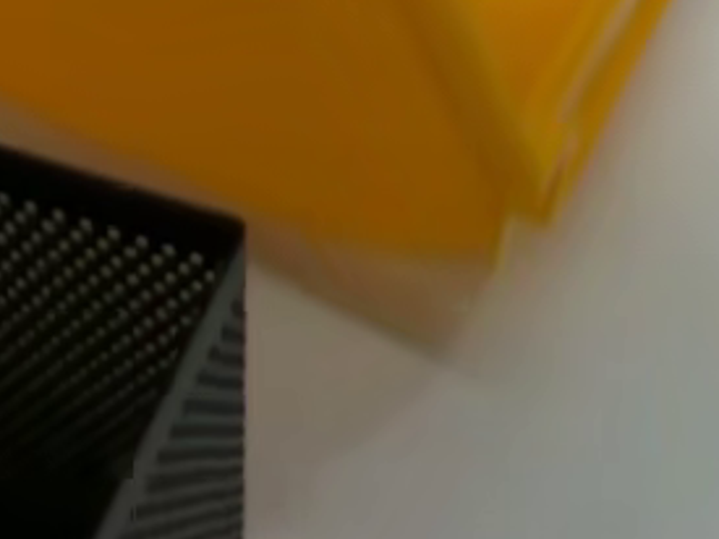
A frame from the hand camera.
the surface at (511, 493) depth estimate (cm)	27.8
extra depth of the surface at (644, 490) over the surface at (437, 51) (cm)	4.6
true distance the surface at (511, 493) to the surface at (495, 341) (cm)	3.1
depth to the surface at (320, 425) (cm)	28.3
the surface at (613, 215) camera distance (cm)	31.5
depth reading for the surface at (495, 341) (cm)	29.5
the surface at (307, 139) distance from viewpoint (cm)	27.3
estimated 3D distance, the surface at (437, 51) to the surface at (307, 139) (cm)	4.5
